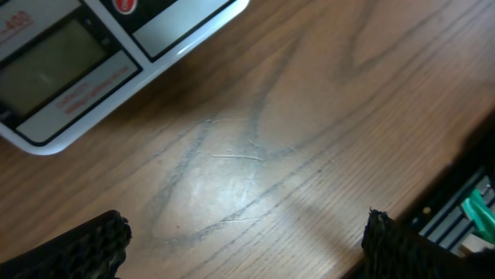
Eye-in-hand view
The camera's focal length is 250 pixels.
In the gripper's frame, the white scale at 87,49's up/down displacement from the approach line is 0.06 m up.
To reach the white scale at 87,49, the hand has to go left.
The estimated depth of the white scale at 87,49 from the camera is 0.12 m.
